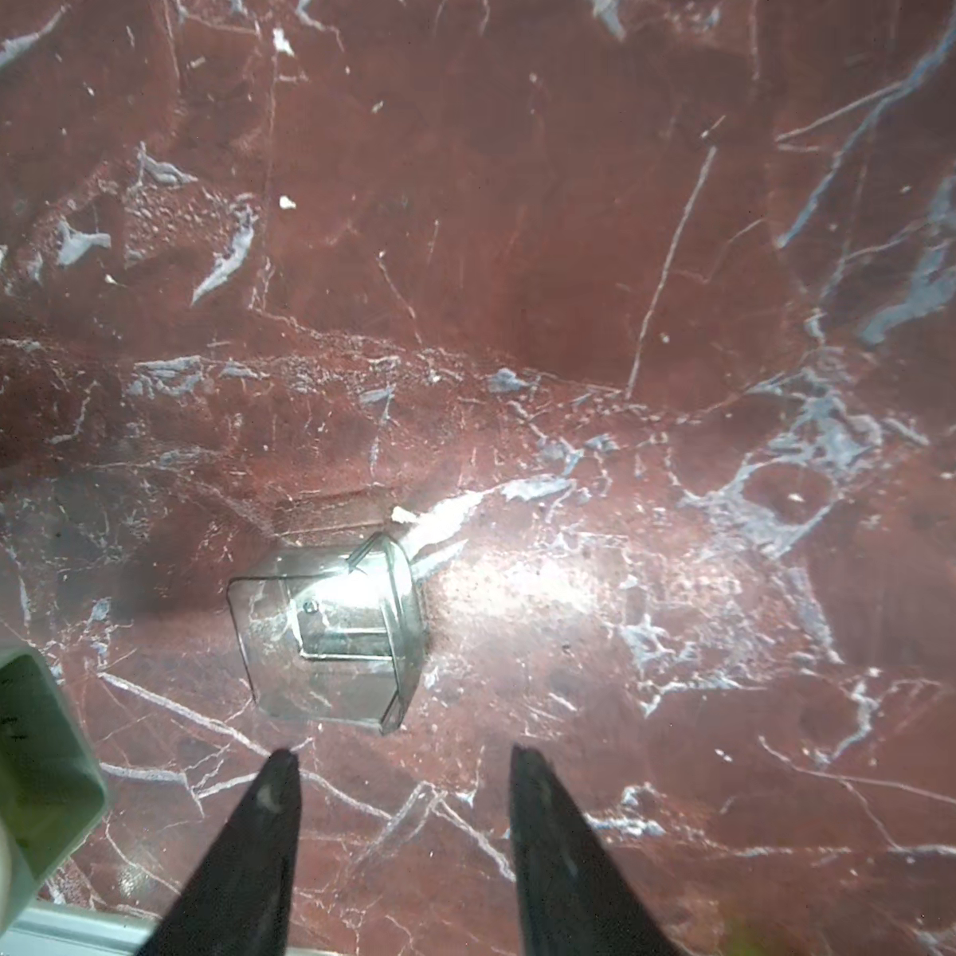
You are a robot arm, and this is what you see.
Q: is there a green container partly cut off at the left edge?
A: yes, part of a green container shows at the left edge.
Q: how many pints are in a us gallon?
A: eight pints
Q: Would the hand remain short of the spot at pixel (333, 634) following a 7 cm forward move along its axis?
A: yes
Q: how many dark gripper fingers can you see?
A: there are two dark gripper fingers.
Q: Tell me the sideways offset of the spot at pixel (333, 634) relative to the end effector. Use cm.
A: 2.7 left
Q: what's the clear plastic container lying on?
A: a reddish marble-look surface
